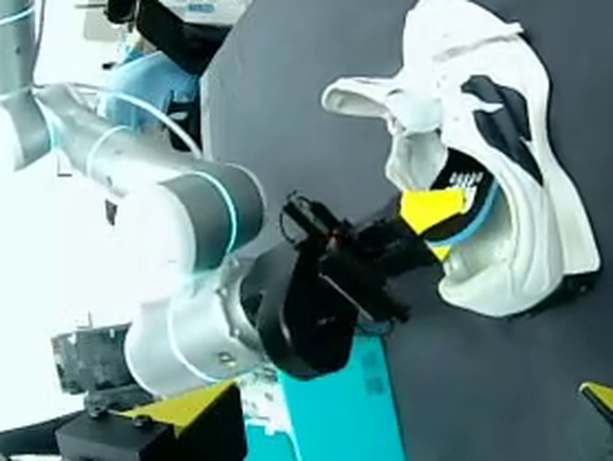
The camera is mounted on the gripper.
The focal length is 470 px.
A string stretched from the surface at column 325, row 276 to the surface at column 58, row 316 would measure 3.07 meters.
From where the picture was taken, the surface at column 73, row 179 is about 3.01 meters away.
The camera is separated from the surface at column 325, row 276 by 0.33 meters.
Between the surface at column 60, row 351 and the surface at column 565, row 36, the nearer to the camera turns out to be the surface at column 565, row 36.
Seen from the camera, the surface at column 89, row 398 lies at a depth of 2.45 meters.
